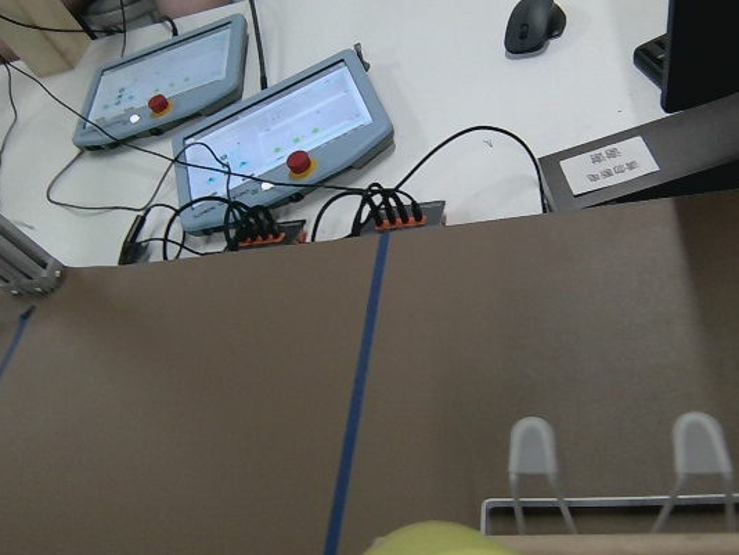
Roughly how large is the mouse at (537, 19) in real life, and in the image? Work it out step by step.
Physical size ~ 8.4 cm
Edge pixels: (505, 44), (557, 4)
Size in pixels = sqrt((557 - 505)**2 + (44 - 4)**2) = 66 px
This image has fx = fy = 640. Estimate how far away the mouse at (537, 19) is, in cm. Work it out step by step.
Distance = focal length * physical size / size in pixels = 640 * 8.4 / 66 = 81.5 cm
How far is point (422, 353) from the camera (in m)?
0.508
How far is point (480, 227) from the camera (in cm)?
56.2
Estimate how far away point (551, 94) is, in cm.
78.5
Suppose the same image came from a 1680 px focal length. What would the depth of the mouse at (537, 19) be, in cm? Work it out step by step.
Distance = focal length * physical size / size in pixels = 1680 * 8.4 / 66 = 213.8 cm
